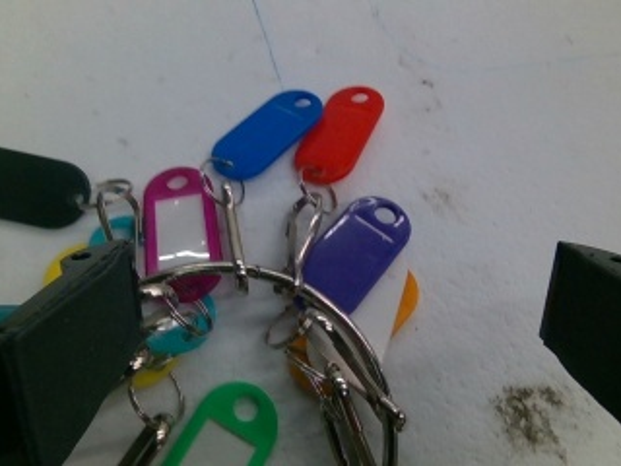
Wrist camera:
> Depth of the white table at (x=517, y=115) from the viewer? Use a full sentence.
In camera coordinates, the white table at (x=517, y=115) has a depth of 0.175 meters.
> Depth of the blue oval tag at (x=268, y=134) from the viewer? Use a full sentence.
In camera coordinates, the blue oval tag at (x=268, y=134) has a depth of 0.146 meters.
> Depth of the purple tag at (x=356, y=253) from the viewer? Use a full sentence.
In camera coordinates, the purple tag at (x=356, y=253) has a depth of 0.126 meters.
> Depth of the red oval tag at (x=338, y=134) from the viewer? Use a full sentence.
In camera coordinates, the red oval tag at (x=338, y=134) has a depth of 0.150 meters.
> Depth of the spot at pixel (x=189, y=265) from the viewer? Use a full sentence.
In camera coordinates, the spot at pixel (x=189, y=265) has a depth of 0.112 meters.
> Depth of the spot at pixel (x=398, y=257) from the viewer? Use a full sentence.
In camera coordinates, the spot at pixel (x=398, y=257) has a depth of 0.131 meters.
